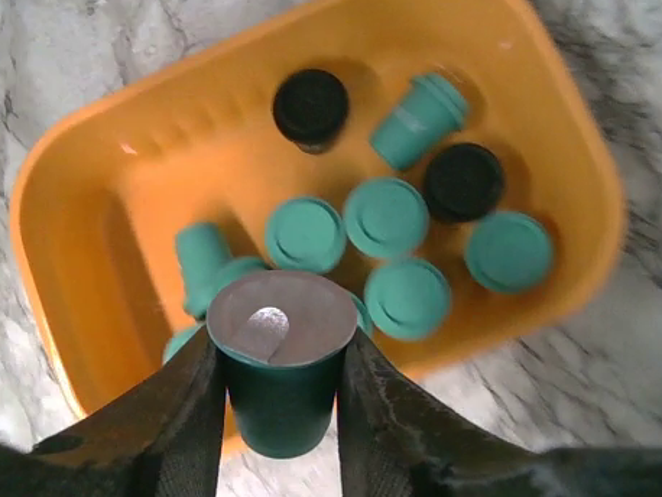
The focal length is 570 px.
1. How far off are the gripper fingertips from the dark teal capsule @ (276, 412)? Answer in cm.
2.4cm
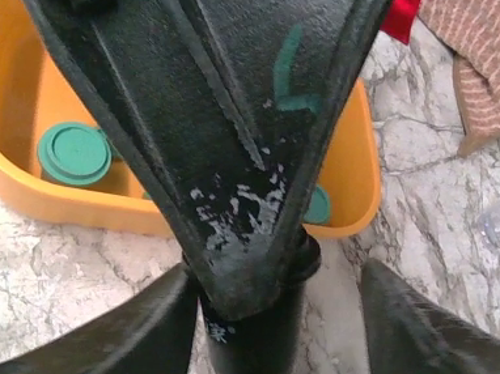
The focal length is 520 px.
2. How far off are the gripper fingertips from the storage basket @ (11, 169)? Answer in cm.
14.2cm
